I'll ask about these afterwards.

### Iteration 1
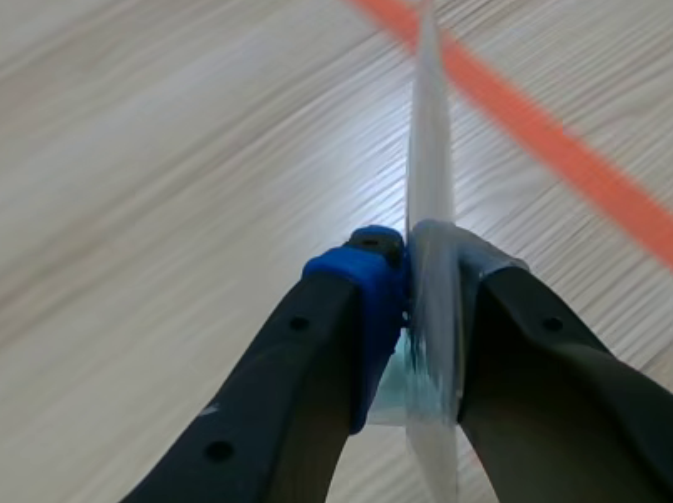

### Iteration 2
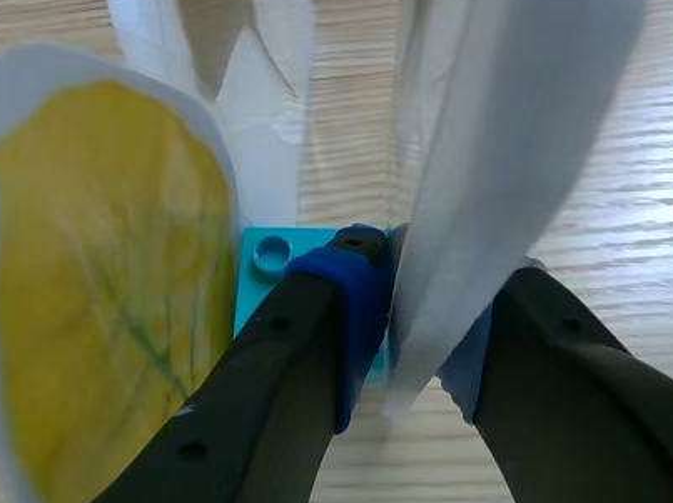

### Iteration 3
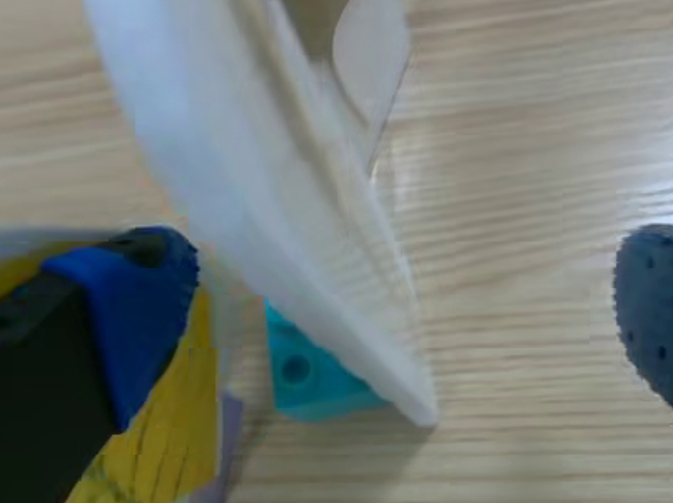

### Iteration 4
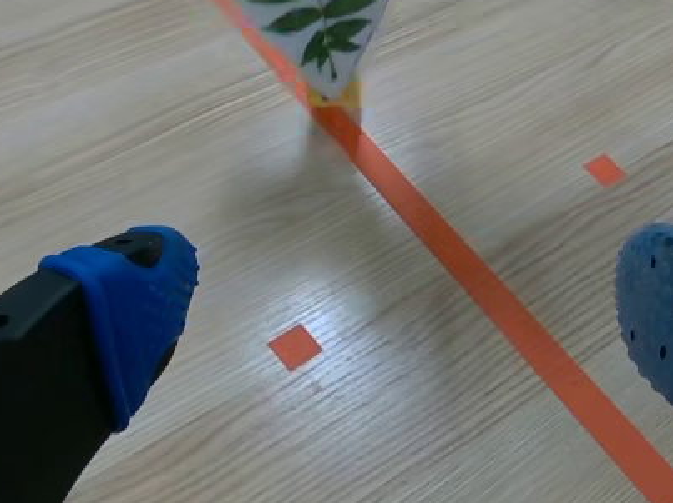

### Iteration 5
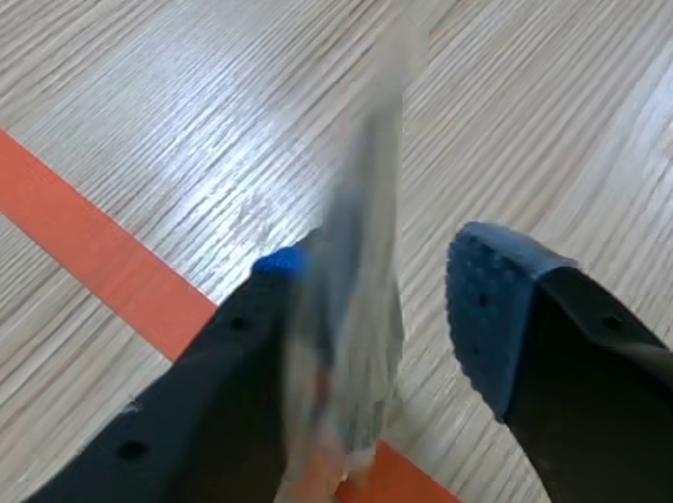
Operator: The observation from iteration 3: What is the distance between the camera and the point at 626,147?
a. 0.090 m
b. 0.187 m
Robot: b. 0.187 m
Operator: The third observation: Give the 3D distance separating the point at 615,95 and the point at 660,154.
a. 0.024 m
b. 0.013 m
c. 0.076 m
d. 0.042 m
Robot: a. 0.024 m
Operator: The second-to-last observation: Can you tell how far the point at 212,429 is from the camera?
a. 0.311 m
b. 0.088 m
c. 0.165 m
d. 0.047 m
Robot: a. 0.311 m
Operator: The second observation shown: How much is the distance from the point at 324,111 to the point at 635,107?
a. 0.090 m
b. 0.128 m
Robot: a. 0.090 m
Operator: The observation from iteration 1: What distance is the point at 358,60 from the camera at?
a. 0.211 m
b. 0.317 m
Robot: b. 0.317 m
